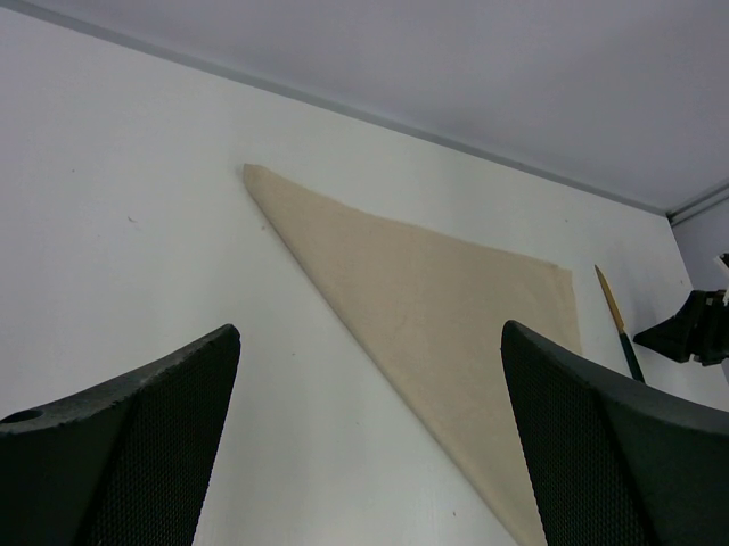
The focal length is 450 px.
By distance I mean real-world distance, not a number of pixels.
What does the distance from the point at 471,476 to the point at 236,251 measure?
0.342m

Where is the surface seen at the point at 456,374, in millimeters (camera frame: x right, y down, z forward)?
(99, 115, 516)

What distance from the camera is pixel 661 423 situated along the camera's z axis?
6.9 centimetres

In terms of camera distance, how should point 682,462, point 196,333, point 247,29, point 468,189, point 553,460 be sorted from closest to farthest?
point 682,462
point 553,460
point 196,333
point 247,29
point 468,189

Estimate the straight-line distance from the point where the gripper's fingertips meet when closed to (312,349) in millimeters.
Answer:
319

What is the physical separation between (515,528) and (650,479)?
477 mm

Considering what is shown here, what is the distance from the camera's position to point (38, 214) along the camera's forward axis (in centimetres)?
40.2

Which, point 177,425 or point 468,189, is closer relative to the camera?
point 177,425

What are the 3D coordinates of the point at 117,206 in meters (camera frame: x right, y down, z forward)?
(-0.248, -0.068, 0.436)

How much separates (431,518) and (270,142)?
45.4 centimetres

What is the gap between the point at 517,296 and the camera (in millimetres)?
610

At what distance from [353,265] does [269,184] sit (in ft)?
0.442

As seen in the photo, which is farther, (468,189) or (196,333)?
(468,189)

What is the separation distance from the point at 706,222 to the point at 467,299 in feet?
2.064

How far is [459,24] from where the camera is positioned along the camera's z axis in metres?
0.532

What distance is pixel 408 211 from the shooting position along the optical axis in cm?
59.3

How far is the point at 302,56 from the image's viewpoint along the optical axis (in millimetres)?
562

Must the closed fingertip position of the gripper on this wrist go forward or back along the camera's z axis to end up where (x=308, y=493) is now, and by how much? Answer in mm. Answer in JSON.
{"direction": "forward", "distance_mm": 251}

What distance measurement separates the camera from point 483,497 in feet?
1.536

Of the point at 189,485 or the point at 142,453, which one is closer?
the point at 142,453

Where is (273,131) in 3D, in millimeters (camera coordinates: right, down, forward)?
(-120, -179, 555)

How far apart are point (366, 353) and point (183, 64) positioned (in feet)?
1.361

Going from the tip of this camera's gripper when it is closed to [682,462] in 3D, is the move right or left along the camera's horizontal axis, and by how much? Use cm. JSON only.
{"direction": "right", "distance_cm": 4.6}

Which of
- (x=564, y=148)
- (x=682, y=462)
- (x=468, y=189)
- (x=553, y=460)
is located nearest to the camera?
(x=682, y=462)

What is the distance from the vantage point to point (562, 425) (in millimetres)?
102

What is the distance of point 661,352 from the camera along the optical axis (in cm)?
62.6

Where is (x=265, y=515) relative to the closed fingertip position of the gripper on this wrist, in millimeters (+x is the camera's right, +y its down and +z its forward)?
(-88, 187, 230)
